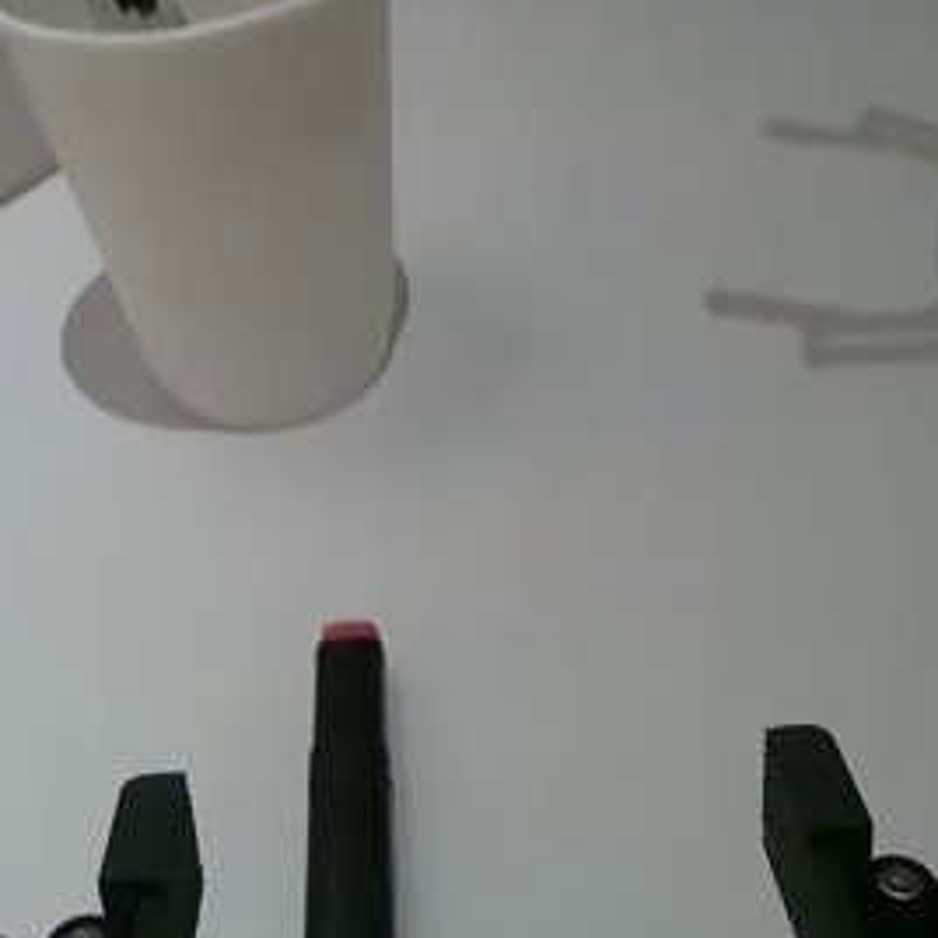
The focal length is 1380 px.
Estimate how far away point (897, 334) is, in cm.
35.3
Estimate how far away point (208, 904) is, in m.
0.247
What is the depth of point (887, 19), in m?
0.479
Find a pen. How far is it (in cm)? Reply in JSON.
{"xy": [341, 831], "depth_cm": 24.4}
